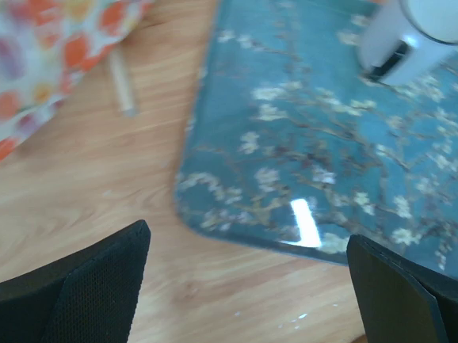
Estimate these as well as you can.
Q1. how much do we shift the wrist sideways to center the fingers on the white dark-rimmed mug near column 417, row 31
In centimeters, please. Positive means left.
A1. -15.0

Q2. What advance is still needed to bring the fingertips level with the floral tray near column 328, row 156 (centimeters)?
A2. 19.8

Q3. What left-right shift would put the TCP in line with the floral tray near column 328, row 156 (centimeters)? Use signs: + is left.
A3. -8.5

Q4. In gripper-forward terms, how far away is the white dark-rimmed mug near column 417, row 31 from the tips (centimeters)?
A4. 23.4

